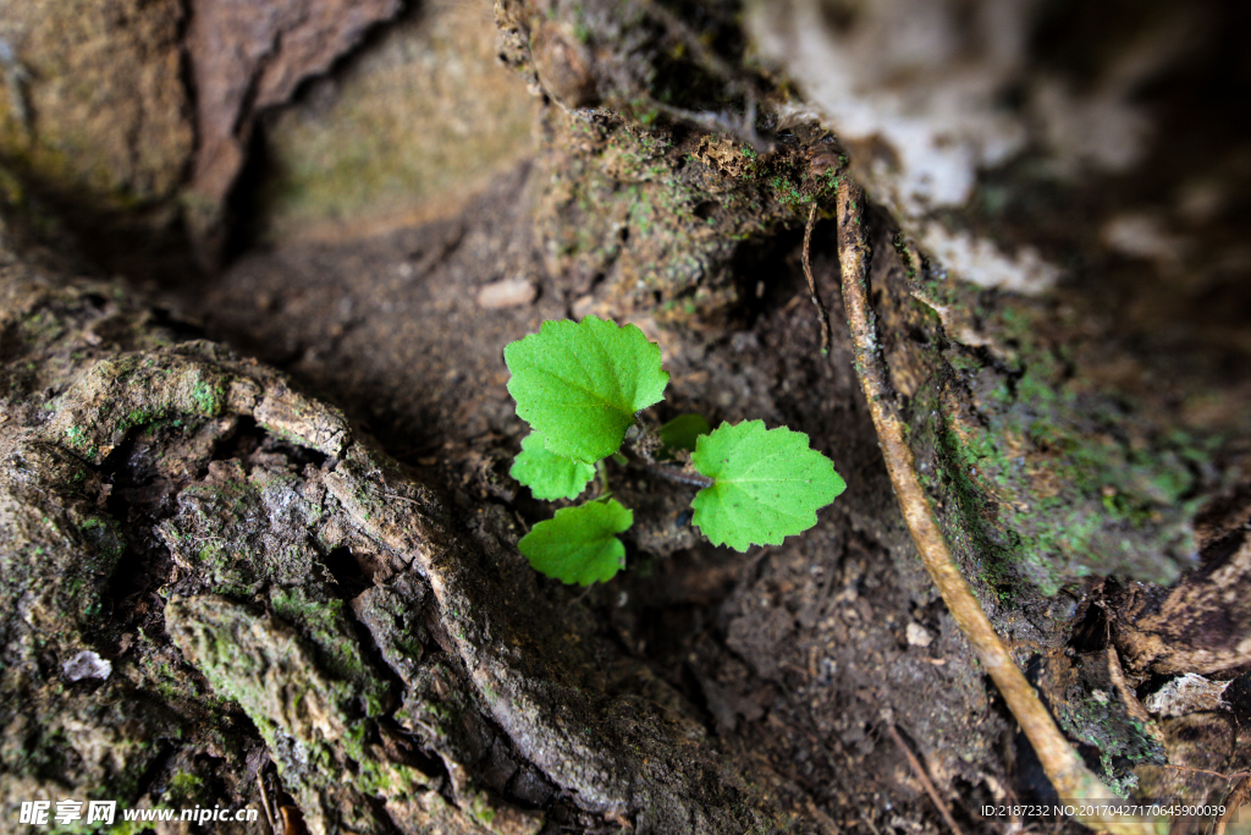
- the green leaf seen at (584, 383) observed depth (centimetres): 14.9
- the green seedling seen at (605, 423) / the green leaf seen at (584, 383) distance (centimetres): 0.8
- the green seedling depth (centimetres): 14.9
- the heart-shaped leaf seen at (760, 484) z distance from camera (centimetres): 15.1
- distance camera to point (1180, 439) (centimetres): 10.9
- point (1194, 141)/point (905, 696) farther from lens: point (905, 696)
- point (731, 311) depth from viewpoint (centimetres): 18.1
